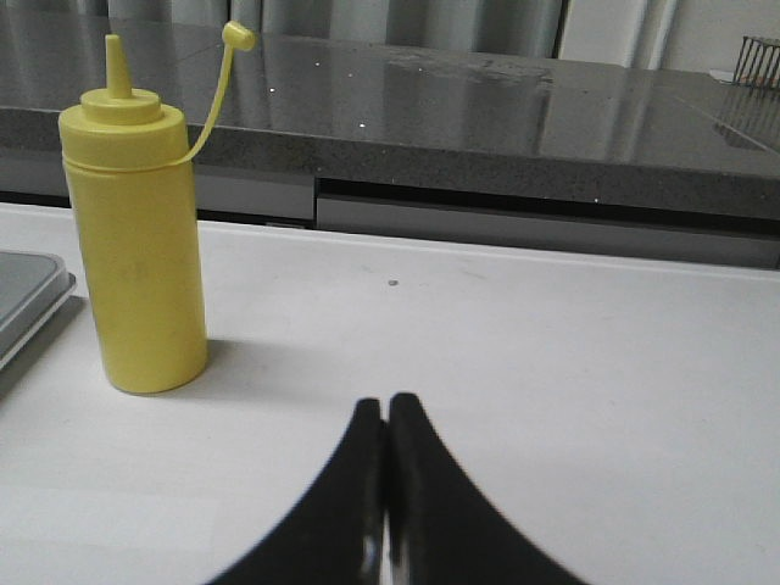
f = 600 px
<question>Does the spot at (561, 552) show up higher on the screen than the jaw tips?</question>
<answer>nope</answer>
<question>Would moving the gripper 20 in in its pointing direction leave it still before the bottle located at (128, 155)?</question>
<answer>nope</answer>
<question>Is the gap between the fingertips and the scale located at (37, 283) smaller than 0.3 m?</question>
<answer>nope</answer>
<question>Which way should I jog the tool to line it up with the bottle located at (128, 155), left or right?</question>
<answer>left</answer>
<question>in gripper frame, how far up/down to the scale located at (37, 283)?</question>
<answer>2.8 in down</answer>
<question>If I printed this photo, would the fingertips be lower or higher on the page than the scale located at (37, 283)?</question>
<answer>lower</answer>
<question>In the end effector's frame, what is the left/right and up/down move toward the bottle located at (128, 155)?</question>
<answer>5.2 in left and 0.9 in up</answer>
